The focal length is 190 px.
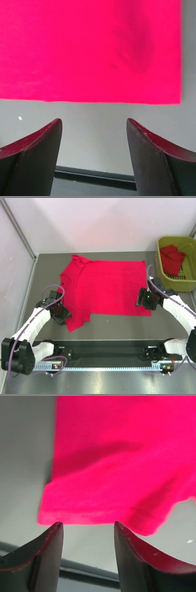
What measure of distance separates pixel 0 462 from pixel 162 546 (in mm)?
261

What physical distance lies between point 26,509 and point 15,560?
12.1cm

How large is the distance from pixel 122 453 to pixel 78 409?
0.056m

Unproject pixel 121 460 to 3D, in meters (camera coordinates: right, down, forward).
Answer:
(0.022, -0.030, 0.179)

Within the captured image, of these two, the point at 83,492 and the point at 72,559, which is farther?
the point at 72,559

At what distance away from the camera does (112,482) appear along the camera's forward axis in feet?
0.634

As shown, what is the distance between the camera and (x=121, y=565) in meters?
0.113

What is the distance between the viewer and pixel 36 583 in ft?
0.244

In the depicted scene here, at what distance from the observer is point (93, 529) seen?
23.3cm

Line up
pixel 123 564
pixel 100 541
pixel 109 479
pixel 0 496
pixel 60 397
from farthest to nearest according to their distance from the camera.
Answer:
pixel 100 541 → pixel 109 479 → pixel 0 496 → pixel 60 397 → pixel 123 564

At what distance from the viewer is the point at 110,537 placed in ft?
0.831

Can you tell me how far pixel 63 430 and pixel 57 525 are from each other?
0.072 m

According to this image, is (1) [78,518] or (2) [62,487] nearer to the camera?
(2) [62,487]

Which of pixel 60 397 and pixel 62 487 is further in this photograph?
pixel 62 487

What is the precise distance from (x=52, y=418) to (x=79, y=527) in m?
0.127

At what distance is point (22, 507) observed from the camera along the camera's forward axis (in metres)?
0.182

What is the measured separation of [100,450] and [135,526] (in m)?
0.115

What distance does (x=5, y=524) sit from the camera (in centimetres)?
19.0

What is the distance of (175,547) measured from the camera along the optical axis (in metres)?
0.319

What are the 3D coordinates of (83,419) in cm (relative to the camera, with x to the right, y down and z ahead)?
(-1.1, -5.6, 14.5)

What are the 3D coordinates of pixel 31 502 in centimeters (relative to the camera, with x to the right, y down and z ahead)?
(-6.4, 0.8, 18.2)

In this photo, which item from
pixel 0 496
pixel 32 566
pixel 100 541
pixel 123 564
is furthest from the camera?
pixel 100 541

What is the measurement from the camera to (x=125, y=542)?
0.102 metres
